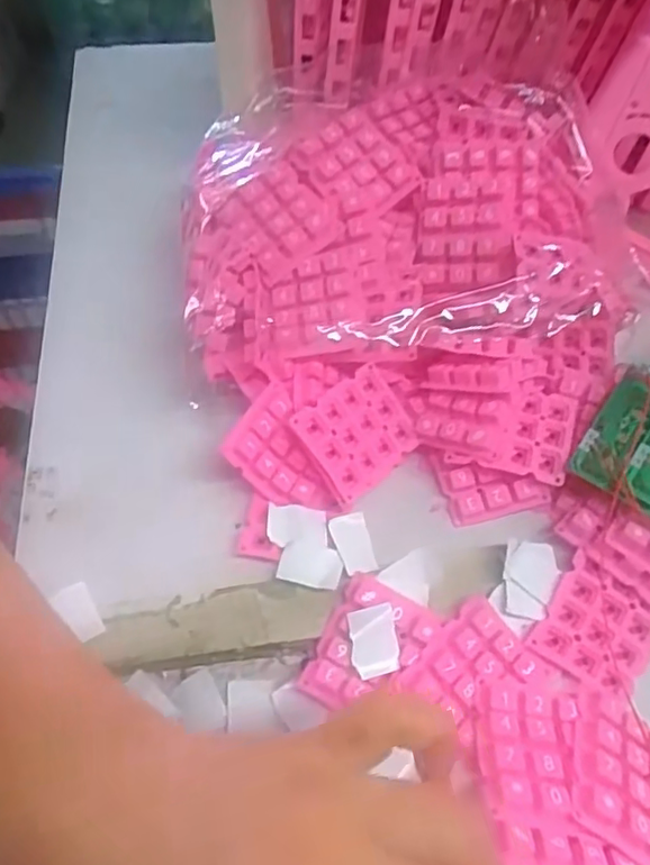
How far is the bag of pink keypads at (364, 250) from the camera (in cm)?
38.2
